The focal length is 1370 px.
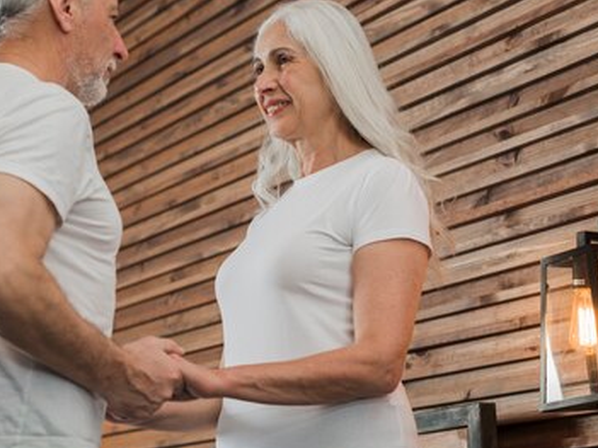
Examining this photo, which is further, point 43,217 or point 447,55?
point 447,55

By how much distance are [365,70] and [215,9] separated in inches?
80.6

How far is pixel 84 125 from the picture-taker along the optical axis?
1576 millimetres

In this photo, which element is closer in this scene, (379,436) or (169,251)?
(379,436)

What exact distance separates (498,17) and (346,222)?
1187mm

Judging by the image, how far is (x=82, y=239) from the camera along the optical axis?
1568 mm

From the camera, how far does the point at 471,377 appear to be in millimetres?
2817

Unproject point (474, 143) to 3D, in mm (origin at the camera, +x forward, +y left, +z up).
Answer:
(2916, -371, 169)

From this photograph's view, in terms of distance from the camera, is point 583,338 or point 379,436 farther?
point 583,338

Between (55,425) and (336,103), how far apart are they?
0.78m

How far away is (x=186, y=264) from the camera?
156 inches

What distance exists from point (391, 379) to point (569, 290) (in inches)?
29.9

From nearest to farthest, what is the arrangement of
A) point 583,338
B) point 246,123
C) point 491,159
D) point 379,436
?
point 379,436
point 583,338
point 491,159
point 246,123

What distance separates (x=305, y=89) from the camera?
206 centimetres

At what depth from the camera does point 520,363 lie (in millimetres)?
2686

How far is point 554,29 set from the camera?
2.75 m

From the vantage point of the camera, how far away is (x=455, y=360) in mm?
2870

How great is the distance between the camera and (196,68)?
410cm

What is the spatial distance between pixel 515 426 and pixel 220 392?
1.11 metres

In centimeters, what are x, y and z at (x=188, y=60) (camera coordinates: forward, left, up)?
(415, 34, 50)

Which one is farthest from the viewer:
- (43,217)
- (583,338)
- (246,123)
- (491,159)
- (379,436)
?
(246,123)

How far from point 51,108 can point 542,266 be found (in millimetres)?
1196

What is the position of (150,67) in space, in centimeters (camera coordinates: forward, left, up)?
(437, 47, 50)
